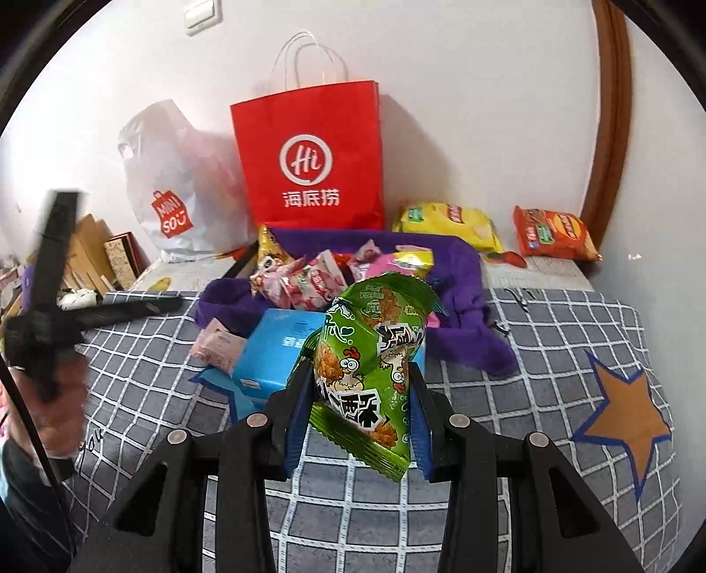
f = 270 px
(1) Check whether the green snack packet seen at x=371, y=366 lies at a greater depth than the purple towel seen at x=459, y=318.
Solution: no
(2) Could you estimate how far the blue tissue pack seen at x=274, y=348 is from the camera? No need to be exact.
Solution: 22 cm
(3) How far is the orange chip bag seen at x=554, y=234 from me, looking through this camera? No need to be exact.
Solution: 41 cm
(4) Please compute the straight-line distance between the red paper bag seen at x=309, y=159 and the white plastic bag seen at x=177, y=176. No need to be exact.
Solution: 23 cm
